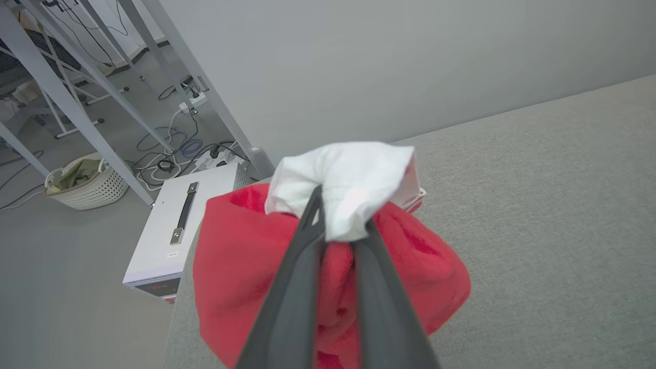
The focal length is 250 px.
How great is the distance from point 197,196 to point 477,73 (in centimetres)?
78.6

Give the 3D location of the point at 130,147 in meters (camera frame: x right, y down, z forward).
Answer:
(-1.091, -0.163, 1.365)

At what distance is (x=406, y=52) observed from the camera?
1.628 feet

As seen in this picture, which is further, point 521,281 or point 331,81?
point 331,81

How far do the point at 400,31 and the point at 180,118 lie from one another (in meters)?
1.389

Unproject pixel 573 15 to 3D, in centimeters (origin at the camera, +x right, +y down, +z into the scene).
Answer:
(47.3, -31.0, 44.7)

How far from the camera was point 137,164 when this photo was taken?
48.13 inches

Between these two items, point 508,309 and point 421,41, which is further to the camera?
point 421,41

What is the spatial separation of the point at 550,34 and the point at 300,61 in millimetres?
503

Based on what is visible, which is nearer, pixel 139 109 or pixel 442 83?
pixel 442 83

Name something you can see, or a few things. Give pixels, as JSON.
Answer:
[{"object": "white sleeve", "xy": [349, 175]}]

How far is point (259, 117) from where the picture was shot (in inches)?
23.69

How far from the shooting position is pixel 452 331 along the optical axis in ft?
0.721

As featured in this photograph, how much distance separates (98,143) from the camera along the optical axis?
78.8 cm

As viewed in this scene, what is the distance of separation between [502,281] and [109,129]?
2127 mm

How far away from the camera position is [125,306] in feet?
2.555

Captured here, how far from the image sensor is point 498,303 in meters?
0.224

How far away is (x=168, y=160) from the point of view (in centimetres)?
117.5
